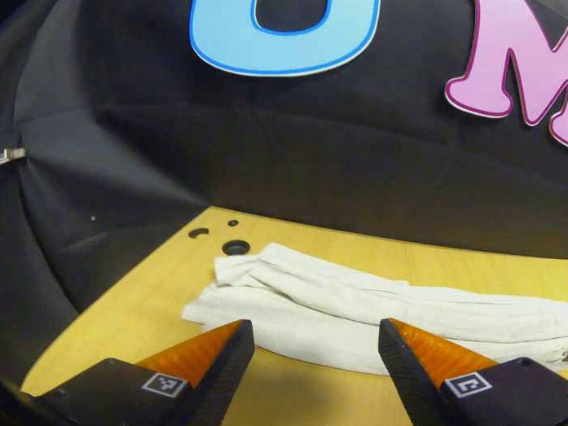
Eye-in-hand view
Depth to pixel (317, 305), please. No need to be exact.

about 33 centimeters

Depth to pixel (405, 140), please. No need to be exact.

about 35 centimeters

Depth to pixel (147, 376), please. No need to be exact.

about 7 centimeters

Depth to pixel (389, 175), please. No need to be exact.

about 40 centimeters

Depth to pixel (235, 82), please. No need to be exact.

about 35 centimeters

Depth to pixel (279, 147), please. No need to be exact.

about 42 centimeters

